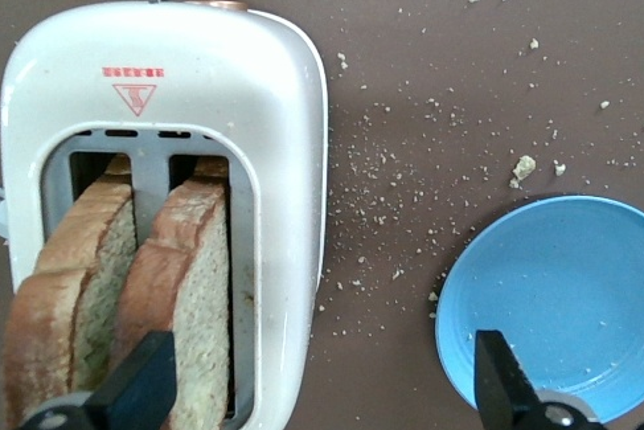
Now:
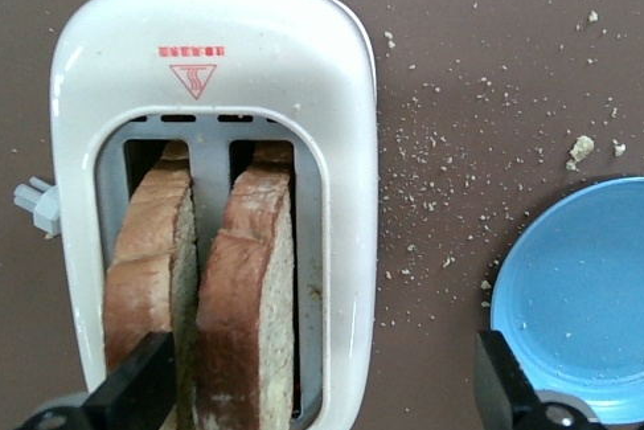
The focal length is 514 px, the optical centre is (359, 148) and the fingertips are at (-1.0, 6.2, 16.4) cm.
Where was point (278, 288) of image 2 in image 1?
[203, 294]
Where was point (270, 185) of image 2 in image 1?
[200, 199]
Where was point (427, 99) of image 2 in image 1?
[378, 118]
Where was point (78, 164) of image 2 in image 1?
[25, 175]
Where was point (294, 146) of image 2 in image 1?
[229, 161]
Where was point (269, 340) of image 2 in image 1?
[188, 343]
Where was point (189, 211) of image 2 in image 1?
[126, 224]
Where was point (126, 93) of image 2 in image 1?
[71, 109]
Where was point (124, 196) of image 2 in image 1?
[69, 205]
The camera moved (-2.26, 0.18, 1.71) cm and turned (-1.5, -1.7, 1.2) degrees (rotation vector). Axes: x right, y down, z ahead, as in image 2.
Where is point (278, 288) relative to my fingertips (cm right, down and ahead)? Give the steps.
In image 1: (203, 294)
Lens distortion: small
Without the rotation = (203, 294) rotated by (1.5, 1.7, -1.2) degrees = (223, 281)
Parallax in x = 223 − 278 = -55 px
Pixels from centre = 223 − 359 = -136 px
Depth = (focal length × move right − pixels from centre × move ahead) / parallax = (514 × (-2.26) − (-136) × 1.71) / (-55) = (-1161.64 − (-232.56)) / (-55) = -929.08 / (-55) = 16.9 cm
Right of the camera = (x − centre x) × depth / focal length = (278 − 359) × 16.9 / 514 = -2.7 cm
Down from the camera = (y − centre y) × depth / focal length = (288 − 148) × 16.9 / 514 = 4.6 cm
From the fingertips = (right, down, depth) − fingertips = (-2.7, 4.6, 16.9) − (-1.0, 6.2, 16.4) = (-1.7, -1.6, 0.5) cm
Between the fingers? maybe
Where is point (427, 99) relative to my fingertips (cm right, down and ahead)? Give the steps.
In image 1: (378, 118)
Lens distortion: small
Without the rotation = (378, 118) rotated by (1.5, 1.7, -1.2) degrees = (393, 104)
Parallax in x = 393 − 427 = -34 px
Pixels from centre = 393 − 359 = 34 px
Depth = (focal length × move right − pixels from centre × move ahead) / parallax = (514 × (-2.26) − 34 × 1.71) / (-34) = (-1161.64 − 58.14) / (-34) = -1219.78 / (-34) = 35.9 cm
Right of the camera = (x − centre x) × depth / focal length = (427 − 359) × 35.9 / 514 = 4.7 cm
Down from the camera = (y − centre y) × depth / focal length = (99 − 148) × 35.9 / 514 = -3.4 cm
From the fingertips = (right, down, depth) − fingertips = (4.7, -3.4, 35.9) − (-1.0, 6.2, 16.4) = (5.7, -9.6, 19.5) cm
Between the fingers? no
